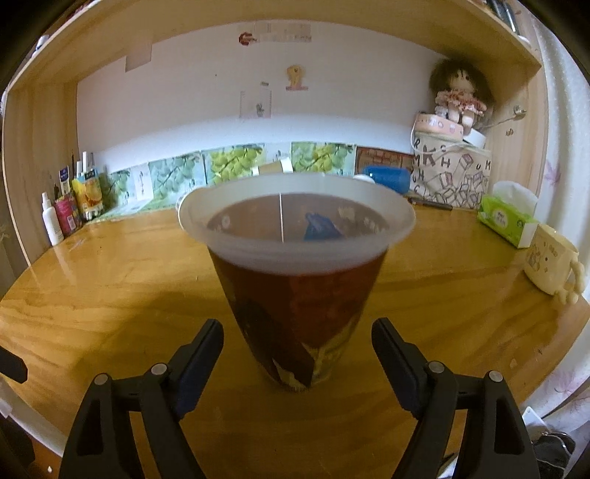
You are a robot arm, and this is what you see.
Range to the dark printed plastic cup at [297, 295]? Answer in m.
0.07
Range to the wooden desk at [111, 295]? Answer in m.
0.19
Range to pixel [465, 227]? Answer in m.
0.35
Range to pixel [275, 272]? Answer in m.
0.06
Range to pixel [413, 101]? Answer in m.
0.42
